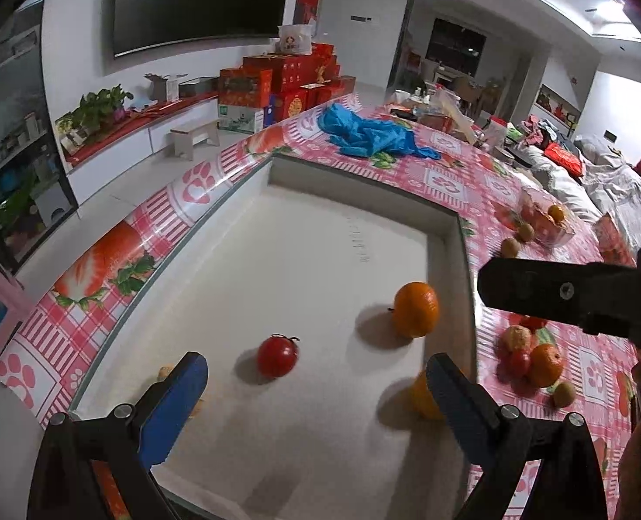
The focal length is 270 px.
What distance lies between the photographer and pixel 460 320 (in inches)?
7.07

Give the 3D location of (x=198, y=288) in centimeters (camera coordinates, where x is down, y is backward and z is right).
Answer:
(2.0, -18.3, -9.0)

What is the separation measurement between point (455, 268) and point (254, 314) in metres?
0.174

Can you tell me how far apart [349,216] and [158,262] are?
18.3 centimetres

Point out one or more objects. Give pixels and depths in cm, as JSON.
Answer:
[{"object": "small red tomato", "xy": [277, 355], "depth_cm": 13.9}, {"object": "white tray", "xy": [314, 224], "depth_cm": 25.1}]

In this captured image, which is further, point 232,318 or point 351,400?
point 232,318

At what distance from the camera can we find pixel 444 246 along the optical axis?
260 mm

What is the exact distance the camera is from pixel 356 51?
333.2cm

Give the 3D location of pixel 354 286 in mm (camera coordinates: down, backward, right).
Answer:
(21, -207, 27)

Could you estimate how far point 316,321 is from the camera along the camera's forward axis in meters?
0.181

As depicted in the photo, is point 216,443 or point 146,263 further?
point 146,263

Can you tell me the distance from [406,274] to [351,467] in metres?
0.160

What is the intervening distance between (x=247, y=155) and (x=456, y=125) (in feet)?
2.378

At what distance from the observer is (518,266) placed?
7.6 cm

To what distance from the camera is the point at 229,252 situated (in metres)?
0.211

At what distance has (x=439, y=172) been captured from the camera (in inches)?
15.99

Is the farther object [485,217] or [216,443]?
[485,217]

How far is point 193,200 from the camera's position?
233mm
